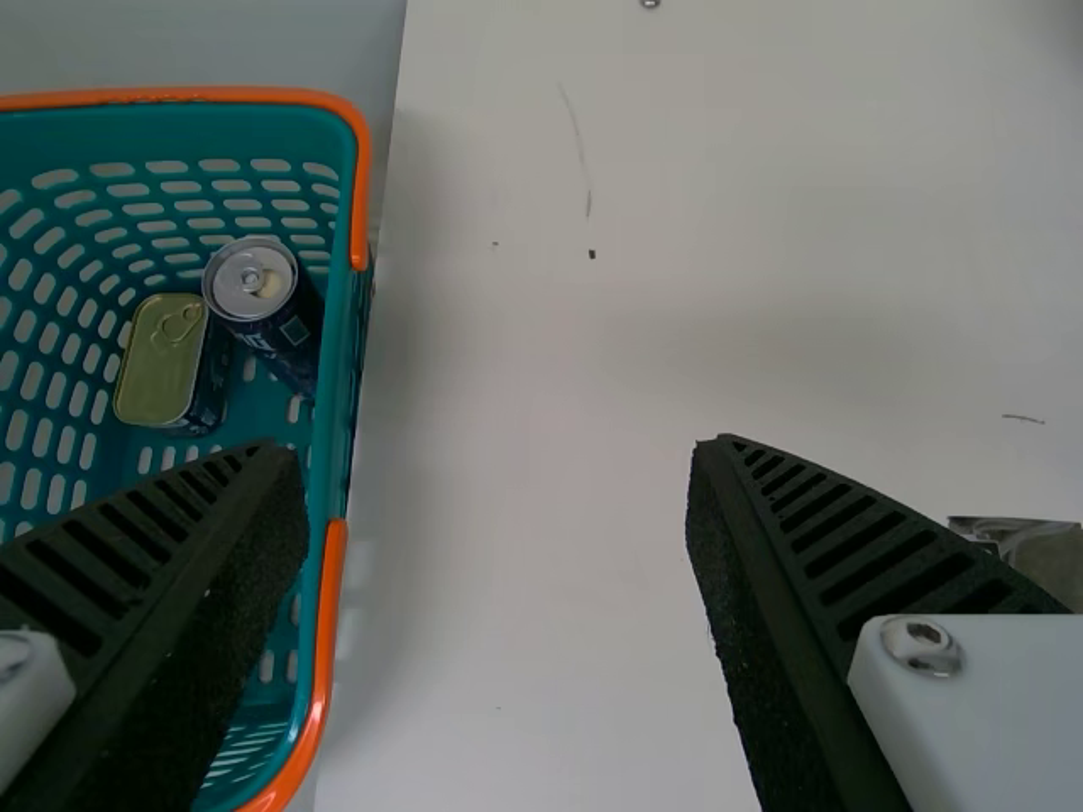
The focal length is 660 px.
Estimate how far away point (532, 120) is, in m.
0.424
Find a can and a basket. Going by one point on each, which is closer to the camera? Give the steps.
Can: at (258, 288), depth ≈ 37.0 cm
Basket: at (126, 185), depth ≈ 42.8 cm
Comparison: 37.0 < 42.8
Answer: can
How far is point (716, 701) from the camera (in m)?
0.313
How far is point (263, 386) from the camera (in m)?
0.512
